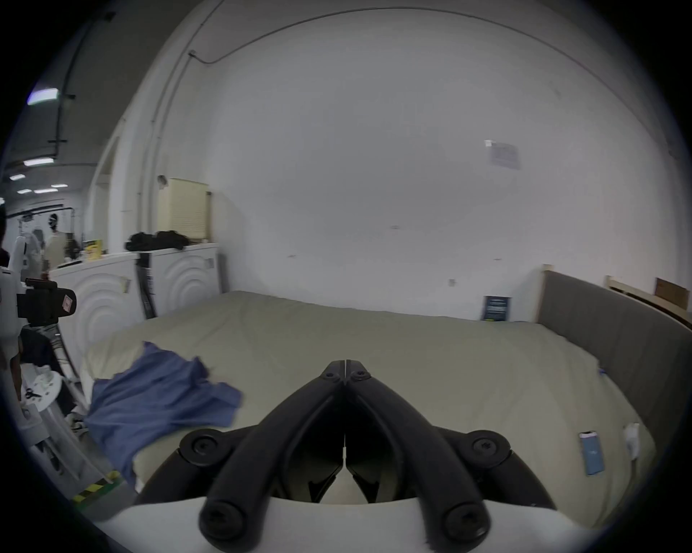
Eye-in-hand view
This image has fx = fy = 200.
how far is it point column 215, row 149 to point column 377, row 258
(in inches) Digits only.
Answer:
68.5
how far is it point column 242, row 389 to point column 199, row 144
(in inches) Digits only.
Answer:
89.9
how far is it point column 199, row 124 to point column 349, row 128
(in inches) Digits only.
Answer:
70.5
